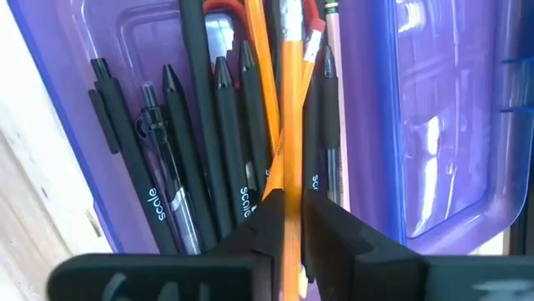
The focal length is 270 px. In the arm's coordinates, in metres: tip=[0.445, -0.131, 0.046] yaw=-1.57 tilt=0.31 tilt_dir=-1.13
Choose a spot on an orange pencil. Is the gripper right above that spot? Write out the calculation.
Orange pencil: at (289, 100)
Spot straight below the gripper: (278, 181)
Error right in the image ≈ -0.003 m
Error up in the image ≈ 0.039 m
Image right, in the arm's axes = (cos(yaw), sin(yaw)) = (cos(-1.57), sin(-1.57)) = (0.001, -1.000)
Image up, in the arm's axes = (-sin(yaw), cos(yaw)) = (1.000, 0.001)
Move = error right × image right + error up × image up = -0.003 × (0.001, -1.000) + 0.039 × (1.000, 0.001) = (0.039, 0.003) m
New position = tip + move = (0.445, -0.131) + (0.039, 0.003) = (0.484, -0.128) m
Length of the move = √(0.039² + 0.003²) = 0.039 m
Lined up (within 0.02 m)? 0.039 ≥ 0.02, so no
